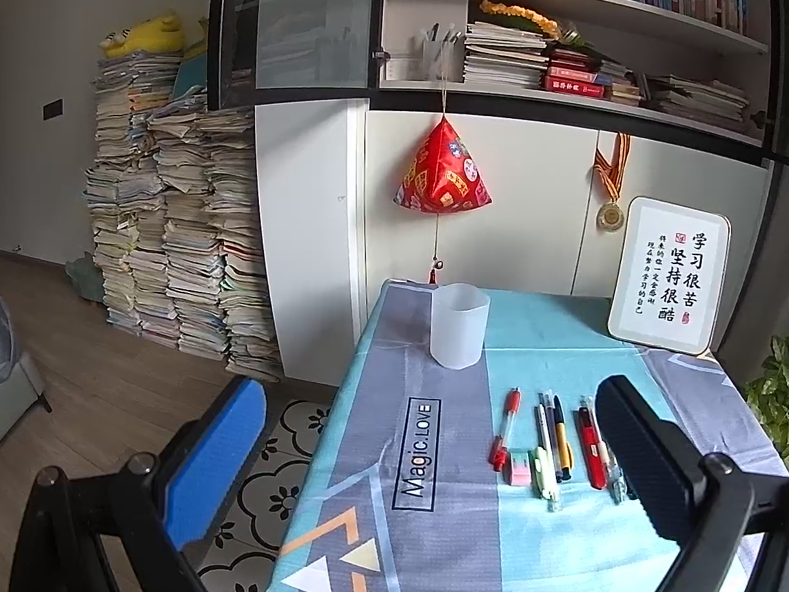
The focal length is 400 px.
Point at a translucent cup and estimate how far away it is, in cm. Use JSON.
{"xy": [452, 323], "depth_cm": 49.7}
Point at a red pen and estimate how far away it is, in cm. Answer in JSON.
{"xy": [589, 439], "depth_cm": 40.1}
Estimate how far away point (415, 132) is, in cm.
83.8
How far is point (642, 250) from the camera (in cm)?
59.2
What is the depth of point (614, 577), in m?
0.244
